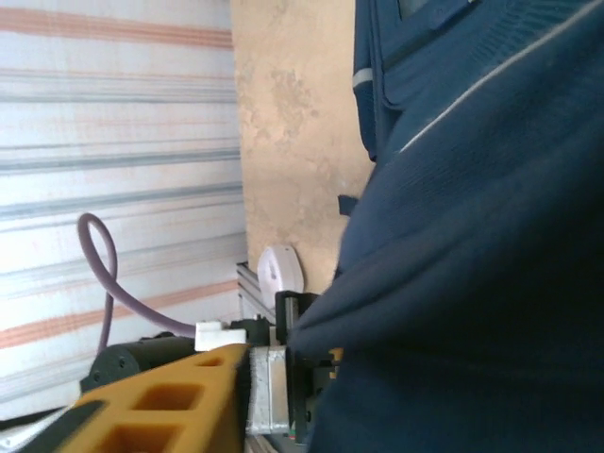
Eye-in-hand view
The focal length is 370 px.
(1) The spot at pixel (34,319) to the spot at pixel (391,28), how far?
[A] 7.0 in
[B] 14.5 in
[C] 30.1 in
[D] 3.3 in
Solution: C
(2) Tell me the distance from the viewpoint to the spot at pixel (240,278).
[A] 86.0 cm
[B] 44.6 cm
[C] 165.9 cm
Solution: A
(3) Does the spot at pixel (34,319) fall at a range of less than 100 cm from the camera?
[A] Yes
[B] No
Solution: A
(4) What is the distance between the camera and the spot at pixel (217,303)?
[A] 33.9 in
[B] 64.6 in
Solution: A
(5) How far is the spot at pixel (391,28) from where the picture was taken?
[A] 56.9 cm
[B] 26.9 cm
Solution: B
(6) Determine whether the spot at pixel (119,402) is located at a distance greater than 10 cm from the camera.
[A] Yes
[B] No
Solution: B
